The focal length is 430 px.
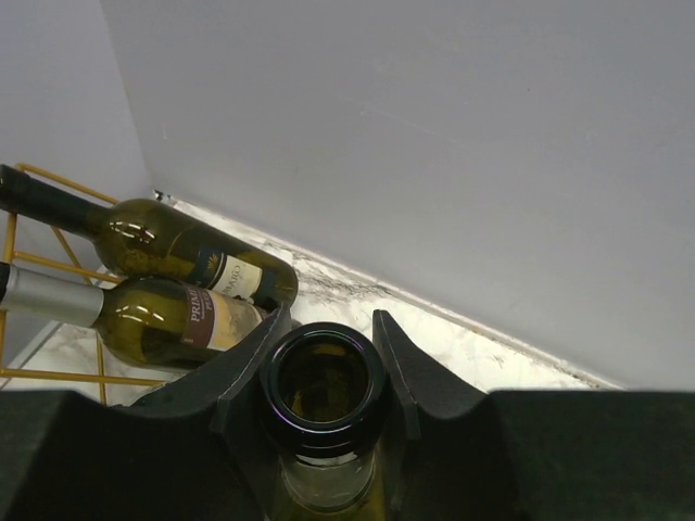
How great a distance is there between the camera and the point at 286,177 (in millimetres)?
508

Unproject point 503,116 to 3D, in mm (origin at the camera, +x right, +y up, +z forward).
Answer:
(129, 126, 358)

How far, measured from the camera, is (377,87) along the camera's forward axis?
0.380 meters

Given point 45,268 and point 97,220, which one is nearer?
point 97,220

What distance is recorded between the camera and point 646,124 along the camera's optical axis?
0.322 m

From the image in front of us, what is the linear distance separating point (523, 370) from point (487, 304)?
0.097 meters

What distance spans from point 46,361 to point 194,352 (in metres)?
0.232

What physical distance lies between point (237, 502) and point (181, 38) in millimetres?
449

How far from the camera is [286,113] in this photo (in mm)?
438

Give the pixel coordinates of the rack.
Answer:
[52,376]

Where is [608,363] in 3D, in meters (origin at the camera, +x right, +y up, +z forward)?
(0.333, -0.126, 0.546)

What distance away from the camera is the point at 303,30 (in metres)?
0.365

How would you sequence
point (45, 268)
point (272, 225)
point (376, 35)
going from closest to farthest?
point (376, 35), point (45, 268), point (272, 225)

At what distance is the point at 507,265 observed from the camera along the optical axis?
1.590 ft

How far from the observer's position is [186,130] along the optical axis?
506 millimetres

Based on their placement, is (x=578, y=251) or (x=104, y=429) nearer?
(x=104, y=429)

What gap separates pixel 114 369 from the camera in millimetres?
453

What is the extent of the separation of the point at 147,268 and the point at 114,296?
5.0cm
